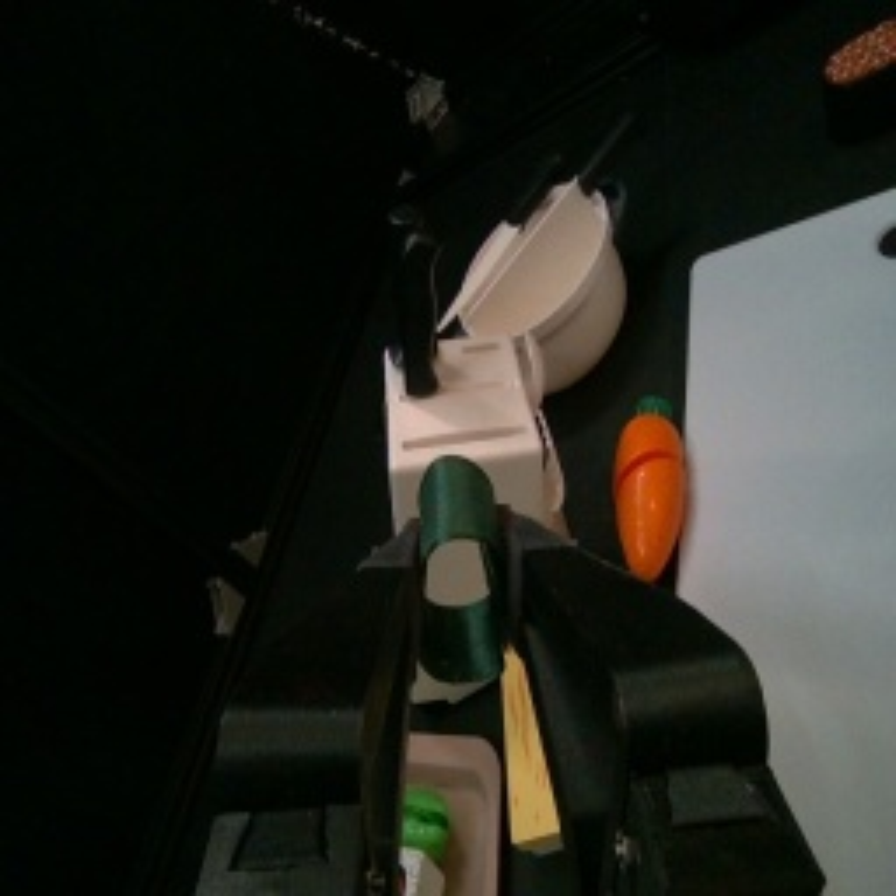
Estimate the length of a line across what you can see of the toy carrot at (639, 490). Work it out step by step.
True span: about 3.5 cm
Edge pixels: (614, 490), (684, 490)
Span in the image = 684 - 614 = 70 px
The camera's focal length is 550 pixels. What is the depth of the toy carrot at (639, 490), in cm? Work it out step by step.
Depth = focal length * true span / span in the image = 550 * 3.5 / 70 = 27.5 cm
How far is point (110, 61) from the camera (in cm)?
46.2
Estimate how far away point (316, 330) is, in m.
0.626
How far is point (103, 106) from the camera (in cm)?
45.3
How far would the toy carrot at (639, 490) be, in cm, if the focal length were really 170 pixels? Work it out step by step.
Depth = focal length * true span / span in the image = 170 * 3.5 / 70 = 8.5 cm
